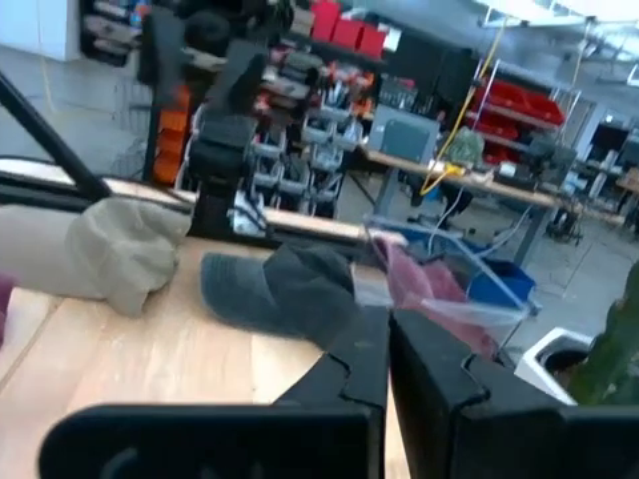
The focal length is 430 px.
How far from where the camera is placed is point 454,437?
0.060 metres

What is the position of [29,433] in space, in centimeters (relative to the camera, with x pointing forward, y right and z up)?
(29.9, -19.4, -13.0)

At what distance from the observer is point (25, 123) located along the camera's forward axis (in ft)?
1.796

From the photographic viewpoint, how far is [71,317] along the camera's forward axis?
414 mm

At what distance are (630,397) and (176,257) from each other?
1.519 feet

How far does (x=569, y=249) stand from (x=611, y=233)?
3.421 ft

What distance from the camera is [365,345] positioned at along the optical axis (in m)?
0.078

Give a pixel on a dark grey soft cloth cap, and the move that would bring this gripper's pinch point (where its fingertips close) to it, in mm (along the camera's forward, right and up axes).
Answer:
(292, 285), offset (376, -47, -31)

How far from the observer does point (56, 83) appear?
3900mm

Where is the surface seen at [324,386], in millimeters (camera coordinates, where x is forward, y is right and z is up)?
(64, 1, -22)

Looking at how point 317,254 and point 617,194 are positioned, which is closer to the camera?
point 317,254

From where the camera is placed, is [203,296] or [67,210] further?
[67,210]

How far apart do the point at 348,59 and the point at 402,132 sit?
455 millimetres

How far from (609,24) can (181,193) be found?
193.96 inches

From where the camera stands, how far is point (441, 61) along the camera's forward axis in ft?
11.778

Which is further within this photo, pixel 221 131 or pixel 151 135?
pixel 151 135

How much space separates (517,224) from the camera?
10.324ft

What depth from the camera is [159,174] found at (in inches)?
105.20
